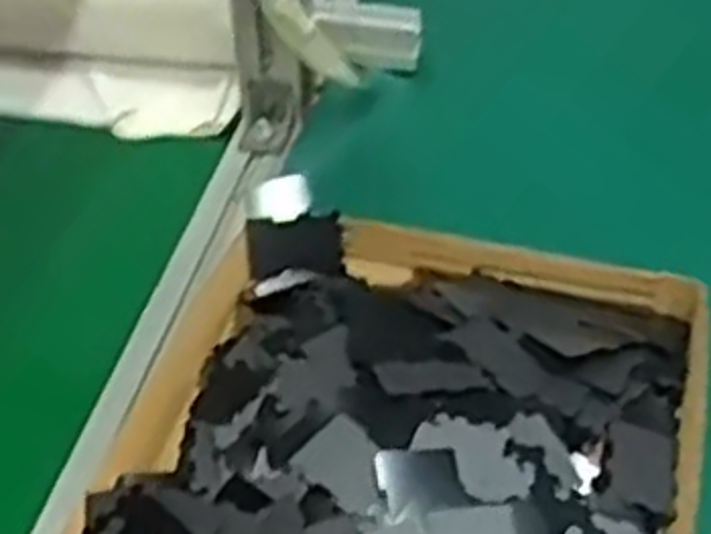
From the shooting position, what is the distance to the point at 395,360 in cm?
57.0

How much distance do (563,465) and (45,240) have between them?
20.50 inches

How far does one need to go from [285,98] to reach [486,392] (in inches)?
11.23

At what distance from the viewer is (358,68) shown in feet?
2.66

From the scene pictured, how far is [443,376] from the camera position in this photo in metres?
0.56

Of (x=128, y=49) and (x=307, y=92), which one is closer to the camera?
(x=307, y=92)

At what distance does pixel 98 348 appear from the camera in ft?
3.10

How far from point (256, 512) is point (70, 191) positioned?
0.46m

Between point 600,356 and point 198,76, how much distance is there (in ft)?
1.23

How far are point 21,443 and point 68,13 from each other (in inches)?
13.42

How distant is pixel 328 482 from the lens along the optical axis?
0.50m

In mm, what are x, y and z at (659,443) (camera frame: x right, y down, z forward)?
(144, 84, 564)

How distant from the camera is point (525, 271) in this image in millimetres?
654

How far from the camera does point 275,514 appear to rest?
497 millimetres

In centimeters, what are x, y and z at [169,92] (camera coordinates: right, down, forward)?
(-12.3, -11.4, 82.5)

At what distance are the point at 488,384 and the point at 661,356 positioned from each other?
0.10 metres

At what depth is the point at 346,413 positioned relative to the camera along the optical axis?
53.5 cm

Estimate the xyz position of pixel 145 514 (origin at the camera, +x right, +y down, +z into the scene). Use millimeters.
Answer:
(-90, 106, 511)

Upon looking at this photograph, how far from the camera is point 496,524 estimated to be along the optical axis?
0.48 metres
